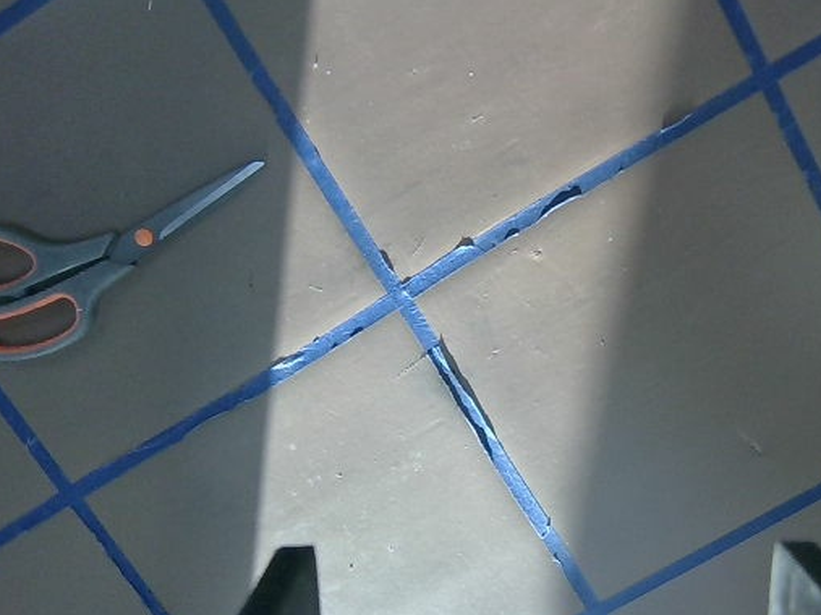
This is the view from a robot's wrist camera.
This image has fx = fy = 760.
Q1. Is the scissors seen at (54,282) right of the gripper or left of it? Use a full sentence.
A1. From the hand's current position, the scissors seen at (54,282) is to the left.

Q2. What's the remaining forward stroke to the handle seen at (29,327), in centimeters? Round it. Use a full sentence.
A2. Measured along the approach axis, the fingertips are short of the handle seen at (29,327) by 28 cm.

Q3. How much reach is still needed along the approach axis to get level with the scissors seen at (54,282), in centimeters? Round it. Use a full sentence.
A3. The approach-axis offset between the TCP and the scissors seen at (54,282) is 27 cm.

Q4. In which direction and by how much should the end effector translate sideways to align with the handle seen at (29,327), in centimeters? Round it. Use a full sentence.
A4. The horizontal offset in the image from the tool tip to the handle seen at (29,327) is 28 cm left.

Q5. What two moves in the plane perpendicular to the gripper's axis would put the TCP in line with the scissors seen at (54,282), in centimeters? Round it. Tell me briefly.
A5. It's 26 cm left and 3 cm up.

